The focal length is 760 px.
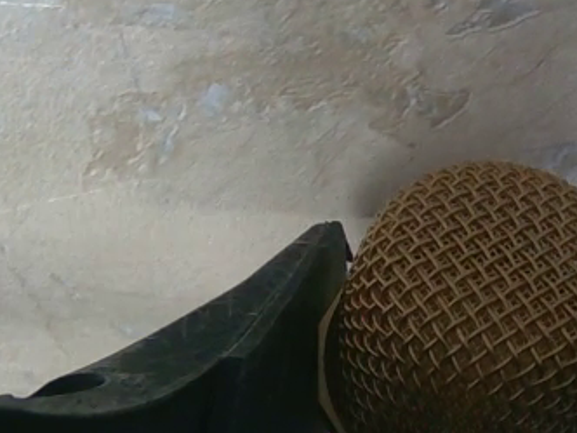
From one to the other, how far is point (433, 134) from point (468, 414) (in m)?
0.059

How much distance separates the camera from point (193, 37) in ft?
0.459

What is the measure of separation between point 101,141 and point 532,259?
8.8 cm

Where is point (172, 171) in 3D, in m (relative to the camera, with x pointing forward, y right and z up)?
(0.160, -0.022, 0.009)

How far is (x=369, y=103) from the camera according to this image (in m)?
0.144

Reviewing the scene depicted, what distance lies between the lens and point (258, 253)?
0.172 m

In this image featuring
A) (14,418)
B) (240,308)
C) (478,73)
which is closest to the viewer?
(14,418)

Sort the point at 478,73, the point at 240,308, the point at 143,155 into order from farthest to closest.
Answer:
1. the point at 143,155
2. the point at 478,73
3. the point at 240,308

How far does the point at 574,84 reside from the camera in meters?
0.135

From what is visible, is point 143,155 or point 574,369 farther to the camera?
point 143,155

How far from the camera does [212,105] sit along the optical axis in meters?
0.149

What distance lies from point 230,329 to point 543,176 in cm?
6.0

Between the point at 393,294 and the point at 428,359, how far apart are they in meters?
0.012

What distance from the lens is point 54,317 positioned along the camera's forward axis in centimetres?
19.1

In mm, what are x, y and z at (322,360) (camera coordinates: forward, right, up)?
(123, 6, -22)

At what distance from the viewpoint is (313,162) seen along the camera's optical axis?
155 millimetres

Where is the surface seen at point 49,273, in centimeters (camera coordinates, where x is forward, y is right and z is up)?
(18.2, -5.0, -1.2)

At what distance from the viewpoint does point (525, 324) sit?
10.7cm

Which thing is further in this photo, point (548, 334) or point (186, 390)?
point (548, 334)

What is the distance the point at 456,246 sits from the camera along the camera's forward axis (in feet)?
0.380

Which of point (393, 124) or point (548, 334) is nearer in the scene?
point (548, 334)

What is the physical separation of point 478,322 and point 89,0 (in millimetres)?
86
